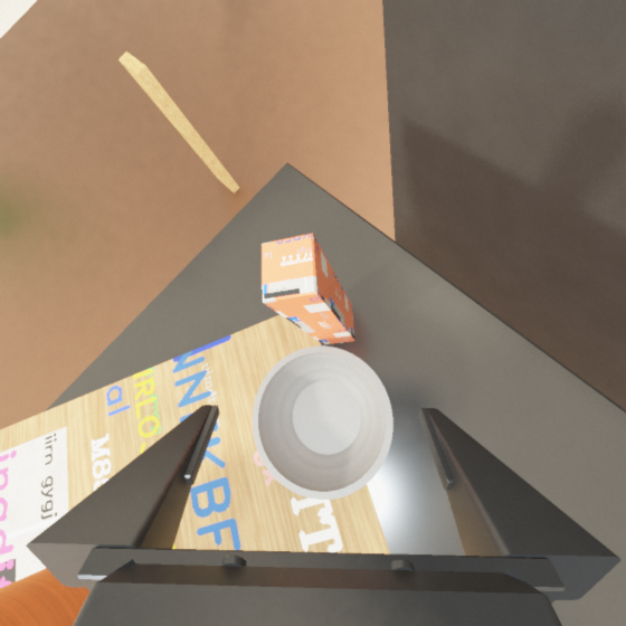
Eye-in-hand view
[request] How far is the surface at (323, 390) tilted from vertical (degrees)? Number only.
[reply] 90
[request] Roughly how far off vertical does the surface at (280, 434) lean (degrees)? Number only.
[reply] 45
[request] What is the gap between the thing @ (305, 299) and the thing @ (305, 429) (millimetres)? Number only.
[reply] 5
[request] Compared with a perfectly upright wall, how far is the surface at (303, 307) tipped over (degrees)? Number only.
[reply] 0
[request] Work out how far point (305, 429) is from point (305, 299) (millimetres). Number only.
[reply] 107
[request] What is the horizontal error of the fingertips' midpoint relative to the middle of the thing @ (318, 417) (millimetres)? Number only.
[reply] 15
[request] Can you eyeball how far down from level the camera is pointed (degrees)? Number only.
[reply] 68
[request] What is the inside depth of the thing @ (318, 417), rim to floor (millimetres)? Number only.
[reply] 18
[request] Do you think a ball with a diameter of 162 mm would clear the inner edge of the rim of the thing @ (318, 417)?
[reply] no
